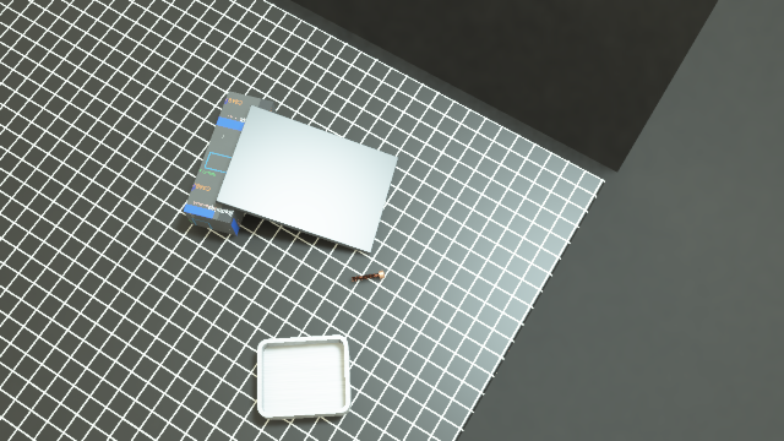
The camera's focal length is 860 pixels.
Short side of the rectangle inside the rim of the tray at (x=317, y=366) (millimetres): 63
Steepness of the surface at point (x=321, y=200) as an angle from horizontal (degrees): 15
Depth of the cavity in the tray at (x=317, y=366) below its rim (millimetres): 15
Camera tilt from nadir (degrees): 20
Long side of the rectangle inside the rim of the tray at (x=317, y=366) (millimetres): 75
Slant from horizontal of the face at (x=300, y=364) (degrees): 0
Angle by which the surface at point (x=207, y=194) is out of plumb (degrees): 90
